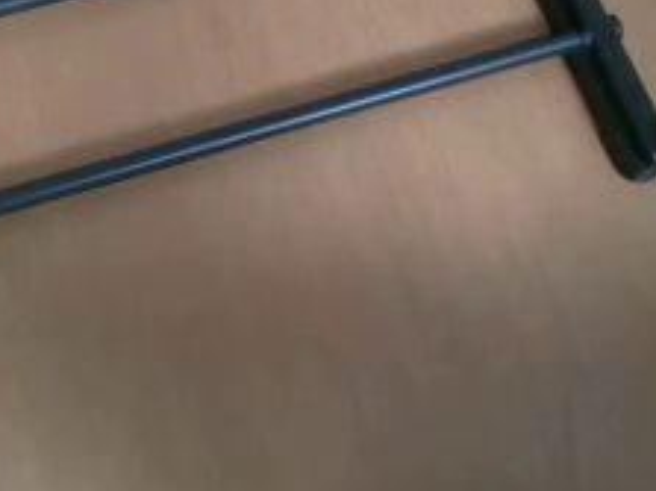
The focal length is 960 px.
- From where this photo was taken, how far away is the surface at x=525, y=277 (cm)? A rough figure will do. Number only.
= 77
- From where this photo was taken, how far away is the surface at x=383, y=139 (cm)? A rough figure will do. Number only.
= 78
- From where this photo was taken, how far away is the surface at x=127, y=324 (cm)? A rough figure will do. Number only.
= 72
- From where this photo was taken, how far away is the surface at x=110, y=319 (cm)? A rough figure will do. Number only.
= 72
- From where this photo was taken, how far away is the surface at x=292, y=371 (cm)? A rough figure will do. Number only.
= 72
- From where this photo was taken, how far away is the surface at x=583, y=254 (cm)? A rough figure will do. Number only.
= 78
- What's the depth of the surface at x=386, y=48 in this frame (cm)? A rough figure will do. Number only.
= 80
